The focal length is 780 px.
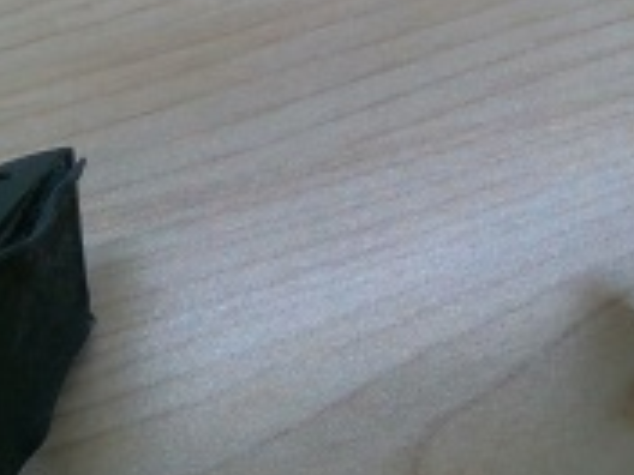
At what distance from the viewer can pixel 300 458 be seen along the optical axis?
0.324ft

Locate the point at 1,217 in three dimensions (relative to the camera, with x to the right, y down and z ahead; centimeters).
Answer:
(-3.1, -0.2, 7.5)

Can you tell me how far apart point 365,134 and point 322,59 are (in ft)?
0.05

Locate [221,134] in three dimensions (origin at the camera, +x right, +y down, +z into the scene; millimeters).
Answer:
(-14, -15, 116)

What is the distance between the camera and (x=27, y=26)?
0.12m

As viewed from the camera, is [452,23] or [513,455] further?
[452,23]

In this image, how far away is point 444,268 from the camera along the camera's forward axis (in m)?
0.11

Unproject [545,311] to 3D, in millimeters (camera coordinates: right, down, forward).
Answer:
(31, 10, 107)

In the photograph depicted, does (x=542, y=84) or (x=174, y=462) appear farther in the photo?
(x=542, y=84)

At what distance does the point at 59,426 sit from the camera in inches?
3.90

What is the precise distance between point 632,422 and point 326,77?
2.56 inches

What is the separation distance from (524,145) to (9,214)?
75 millimetres

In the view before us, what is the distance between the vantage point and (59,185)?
0.08 meters

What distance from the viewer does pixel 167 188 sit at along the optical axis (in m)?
0.11

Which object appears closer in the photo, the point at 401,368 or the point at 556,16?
the point at 401,368

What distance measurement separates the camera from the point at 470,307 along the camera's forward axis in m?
0.11

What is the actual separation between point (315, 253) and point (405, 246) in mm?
13

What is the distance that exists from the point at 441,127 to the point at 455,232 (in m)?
0.02

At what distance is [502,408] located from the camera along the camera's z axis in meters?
0.10

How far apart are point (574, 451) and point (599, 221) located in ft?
0.11

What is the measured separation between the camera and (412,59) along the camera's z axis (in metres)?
0.12
